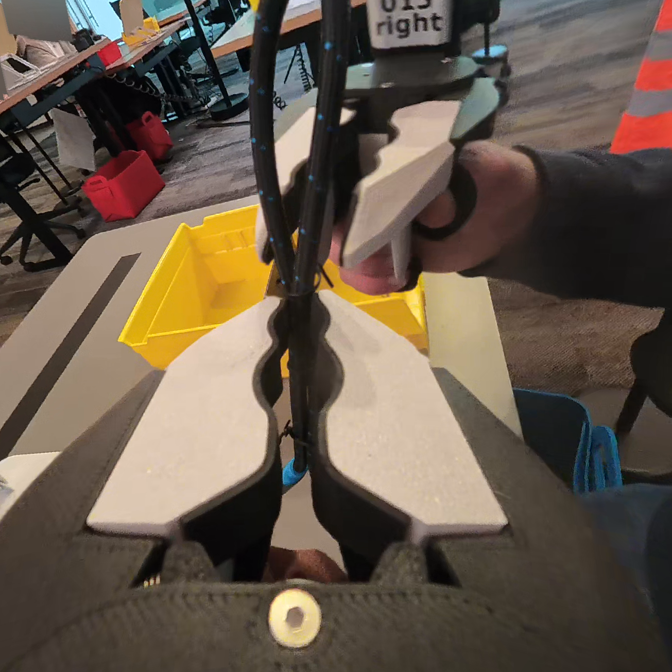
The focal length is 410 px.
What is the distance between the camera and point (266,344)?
100 mm.

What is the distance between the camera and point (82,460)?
69 mm.

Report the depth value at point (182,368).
91 mm.

